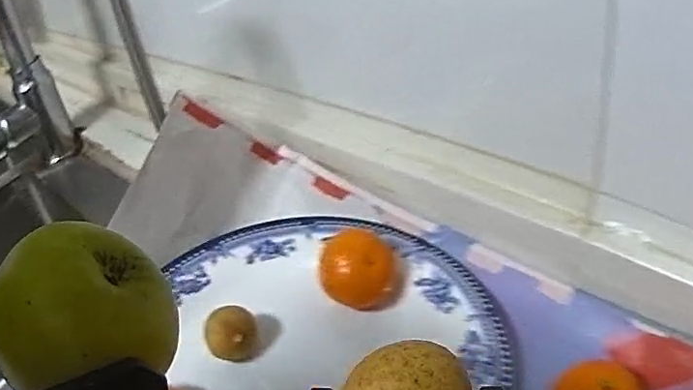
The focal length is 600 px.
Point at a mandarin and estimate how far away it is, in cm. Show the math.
Position in the image: (360, 267)
Endpoints: (317, 261), (404, 277)
Apparent size = √((404 - 317)² + (277 - 261)²) = 88 px
True size ≈ 4.6 cm
Depth = focal length · true size / apparent size = 600 · 4.6 / 88 = 31.4 cm
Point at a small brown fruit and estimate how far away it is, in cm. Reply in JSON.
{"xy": [230, 332], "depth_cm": 28.8}
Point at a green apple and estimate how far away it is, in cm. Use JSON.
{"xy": [83, 308], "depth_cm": 12.3}
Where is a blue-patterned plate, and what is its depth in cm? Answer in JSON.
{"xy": [475, 315], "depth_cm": 29.5}
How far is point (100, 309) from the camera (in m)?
0.126
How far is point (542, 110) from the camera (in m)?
0.273
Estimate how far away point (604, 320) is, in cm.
28.7
